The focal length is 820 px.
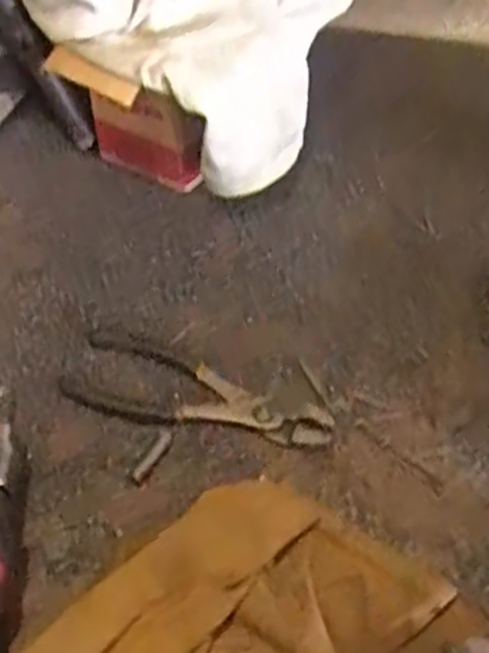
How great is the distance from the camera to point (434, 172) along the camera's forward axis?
71.2 cm

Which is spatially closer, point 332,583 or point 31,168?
point 332,583

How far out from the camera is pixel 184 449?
56.2cm

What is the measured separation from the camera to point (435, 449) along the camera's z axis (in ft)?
1.85

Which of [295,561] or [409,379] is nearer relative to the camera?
[295,561]

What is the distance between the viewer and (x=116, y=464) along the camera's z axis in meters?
0.55

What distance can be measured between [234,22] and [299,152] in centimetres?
11.8

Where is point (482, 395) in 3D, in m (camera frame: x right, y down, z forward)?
(0.170, 0.049, 0.595)

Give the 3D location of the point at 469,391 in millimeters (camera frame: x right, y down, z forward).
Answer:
(161, 46, 597)

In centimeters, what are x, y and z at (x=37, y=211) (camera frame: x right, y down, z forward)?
(-19.5, -10.8, 75.6)

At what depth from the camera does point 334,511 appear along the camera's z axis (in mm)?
535

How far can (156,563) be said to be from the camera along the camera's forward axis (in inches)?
18.55

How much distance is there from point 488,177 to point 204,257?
25.8cm

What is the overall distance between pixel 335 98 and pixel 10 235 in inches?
12.02

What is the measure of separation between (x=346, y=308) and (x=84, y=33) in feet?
1.00

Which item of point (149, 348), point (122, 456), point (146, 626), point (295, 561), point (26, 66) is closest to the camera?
point (146, 626)

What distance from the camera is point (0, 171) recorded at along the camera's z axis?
2.456 ft

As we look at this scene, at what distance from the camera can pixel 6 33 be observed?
0.67 meters

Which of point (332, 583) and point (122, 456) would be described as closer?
point (332, 583)

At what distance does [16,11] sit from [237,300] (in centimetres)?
29.2

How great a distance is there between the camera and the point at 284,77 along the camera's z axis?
657mm

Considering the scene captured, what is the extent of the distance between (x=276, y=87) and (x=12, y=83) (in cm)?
24.4

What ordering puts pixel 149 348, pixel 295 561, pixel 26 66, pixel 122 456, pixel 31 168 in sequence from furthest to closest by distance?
1. pixel 31 168
2. pixel 26 66
3. pixel 149 348
4. pixel 122 456
5. pixel 295 561
